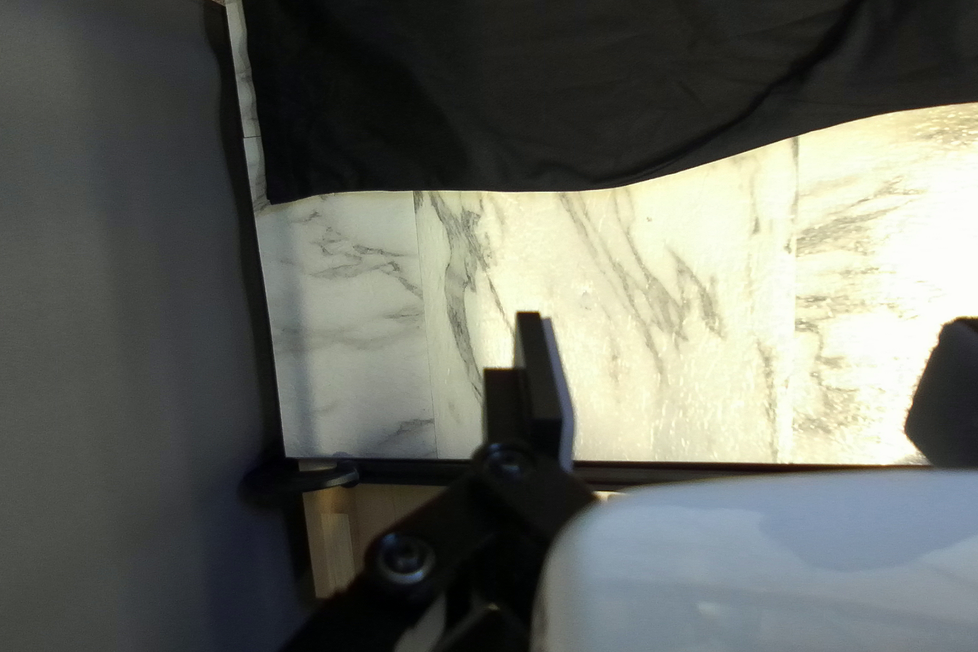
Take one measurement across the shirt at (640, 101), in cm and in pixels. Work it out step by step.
Physical size ≈ 55.9 cm
Opposite edges: (258, 101), (976, 101)
Size in the image = 976 - 258 = 718 px
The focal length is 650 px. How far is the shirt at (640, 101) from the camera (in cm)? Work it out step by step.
Depth = focal length × physical size / size in the image = 650 × 55.9 / 718 = 50.6 cm
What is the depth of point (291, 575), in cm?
70.9
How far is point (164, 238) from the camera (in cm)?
52.9
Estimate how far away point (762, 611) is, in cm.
6.3
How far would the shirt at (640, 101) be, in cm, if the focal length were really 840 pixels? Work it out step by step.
Depth = focal length × physical size / size in the image = 840 × 55.9 / 718 = 65.4 cm
